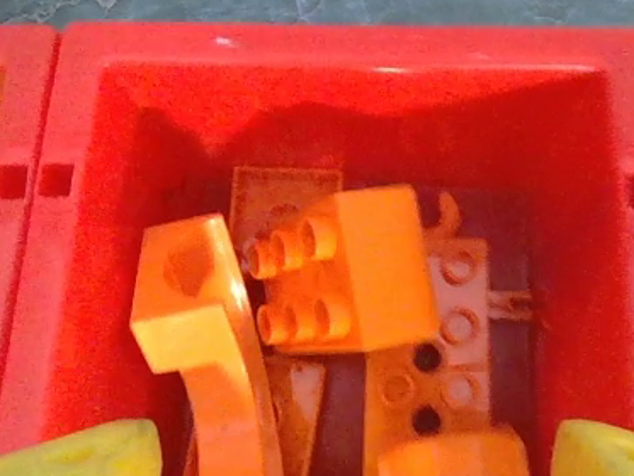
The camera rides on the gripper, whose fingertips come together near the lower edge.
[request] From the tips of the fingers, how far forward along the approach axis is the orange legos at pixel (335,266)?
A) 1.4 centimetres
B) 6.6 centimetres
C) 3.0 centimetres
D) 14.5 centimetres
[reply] B
